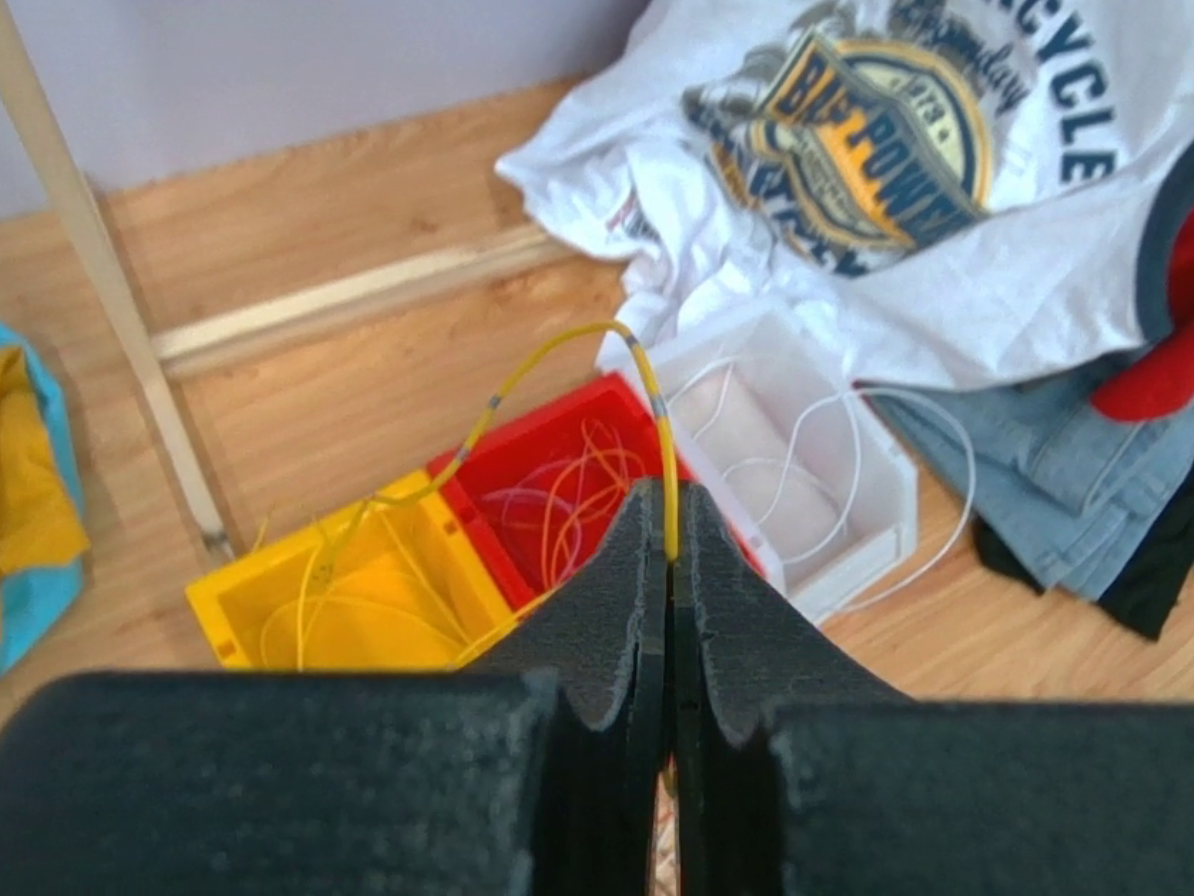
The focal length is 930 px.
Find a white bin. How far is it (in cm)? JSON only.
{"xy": [755, 344], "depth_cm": 60.0}
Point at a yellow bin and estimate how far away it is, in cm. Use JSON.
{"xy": [407, 612], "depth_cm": 50.5}
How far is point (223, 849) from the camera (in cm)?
3.0
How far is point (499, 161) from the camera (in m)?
0.631
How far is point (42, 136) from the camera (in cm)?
32.1
